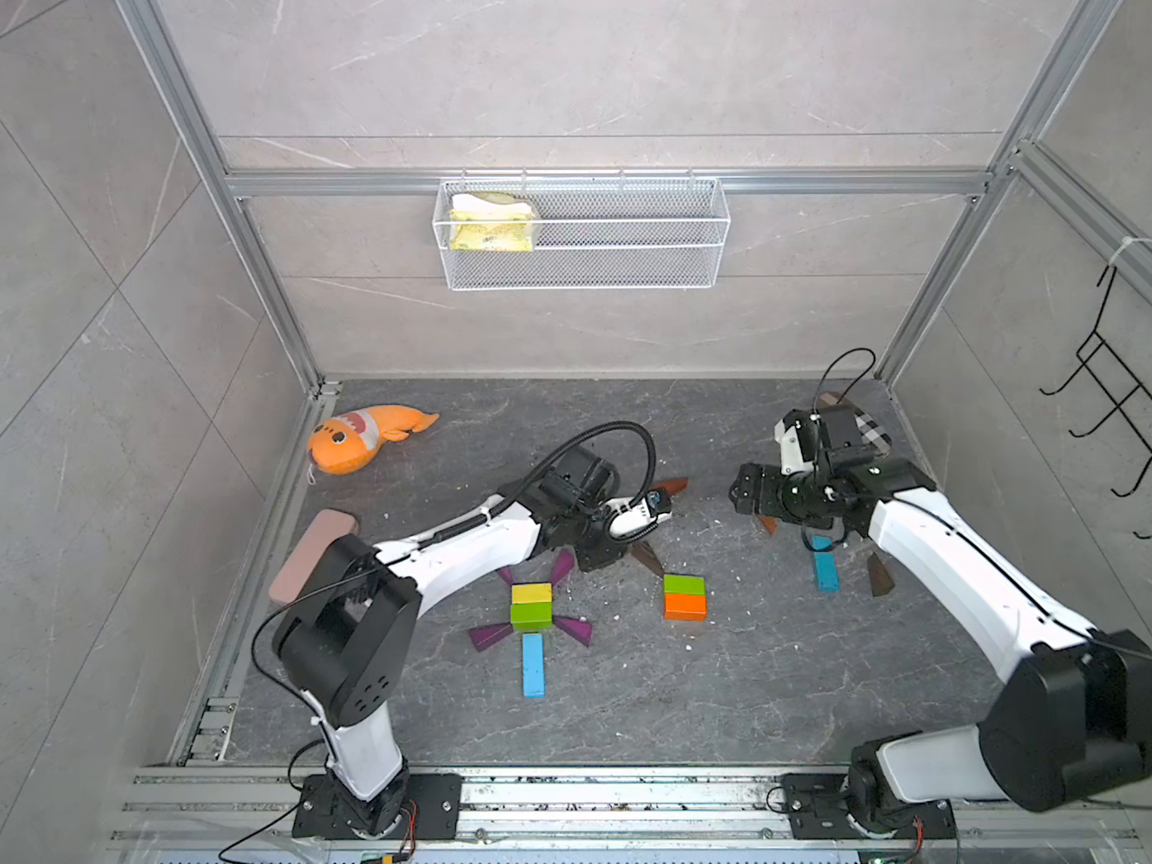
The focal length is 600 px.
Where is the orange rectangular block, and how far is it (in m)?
(681, 607), 0.897 m
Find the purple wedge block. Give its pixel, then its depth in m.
(497, 631), 0.873 m
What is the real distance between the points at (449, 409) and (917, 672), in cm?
89.0
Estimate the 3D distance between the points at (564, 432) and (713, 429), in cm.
28.4
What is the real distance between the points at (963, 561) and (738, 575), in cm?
46.4
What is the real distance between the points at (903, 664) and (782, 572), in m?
0.202
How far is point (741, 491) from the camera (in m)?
0.780
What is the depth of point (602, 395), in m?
1.205
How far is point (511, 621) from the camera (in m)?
0.878
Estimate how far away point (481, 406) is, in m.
1.187
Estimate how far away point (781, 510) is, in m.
0.764
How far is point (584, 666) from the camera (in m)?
0.864
